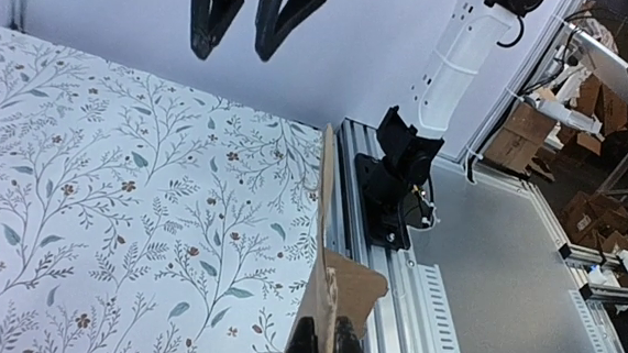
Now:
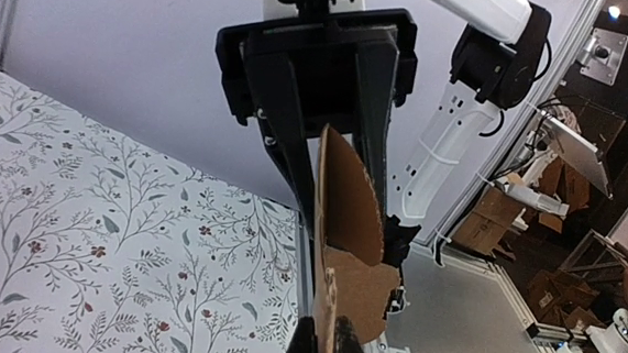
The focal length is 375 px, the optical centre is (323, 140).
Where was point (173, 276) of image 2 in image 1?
[201, 202]
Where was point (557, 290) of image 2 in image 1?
[595, 213]
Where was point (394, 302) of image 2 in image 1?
[424, 219]
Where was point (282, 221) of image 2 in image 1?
[310, 142]
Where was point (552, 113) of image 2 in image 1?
[583, 28]
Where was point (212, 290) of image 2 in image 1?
[241, 213]
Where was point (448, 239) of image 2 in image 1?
[479, 155]
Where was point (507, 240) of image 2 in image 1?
[545, 160]
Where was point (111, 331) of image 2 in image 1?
[143, 260]
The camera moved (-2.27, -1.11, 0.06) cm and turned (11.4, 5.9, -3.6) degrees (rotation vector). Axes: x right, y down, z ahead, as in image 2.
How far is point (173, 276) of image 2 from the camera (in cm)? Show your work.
Same point in image 1: (201, 202)
Lens distortion: too large to triangulate
Depth by eye: about 39.6 cm
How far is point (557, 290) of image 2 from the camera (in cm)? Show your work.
Same point in image 1: (595, 213)
Lens distortion: too large to triangulate
Depth by eye: about 242.5 cm
